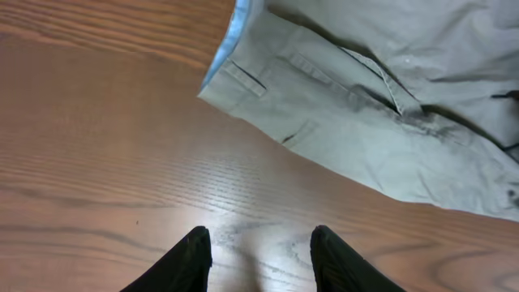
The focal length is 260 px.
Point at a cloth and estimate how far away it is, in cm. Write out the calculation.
Position in the image: (293, 83)
Opposite edges: (349, 177), (396, 82)
Span in pixels = sqrt((396 - 349)^2 + (177 - 82)^2) = 106 px
Physical span ≈ 13.2 cm
Depth = focal length * physical span / span in pixels = 260 * 13.2 / 106 = 32.4 cm
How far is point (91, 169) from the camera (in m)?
0.336
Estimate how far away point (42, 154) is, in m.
0.331
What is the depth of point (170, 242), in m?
0.355
